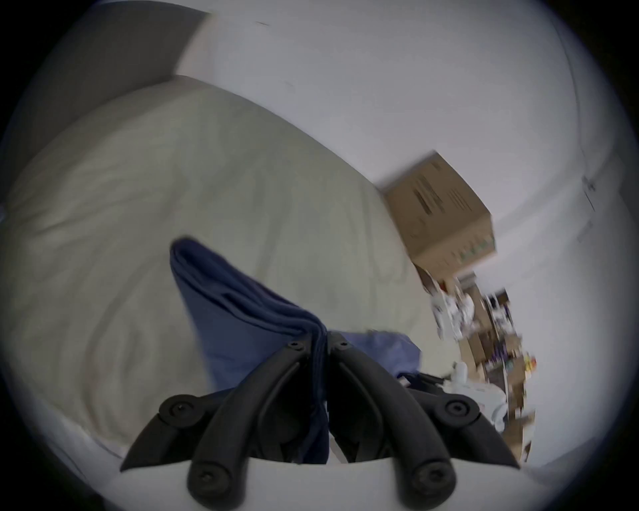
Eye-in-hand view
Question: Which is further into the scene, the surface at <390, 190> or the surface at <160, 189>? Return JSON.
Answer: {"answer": "surface at <390, 190>"}

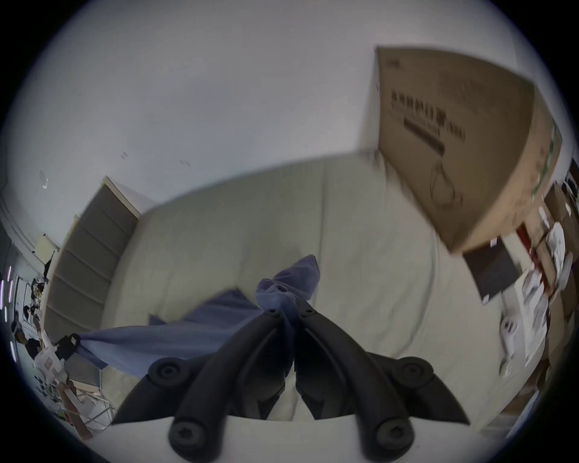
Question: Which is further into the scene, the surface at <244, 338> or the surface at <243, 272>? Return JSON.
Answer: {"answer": "surface at <243, 272>"}

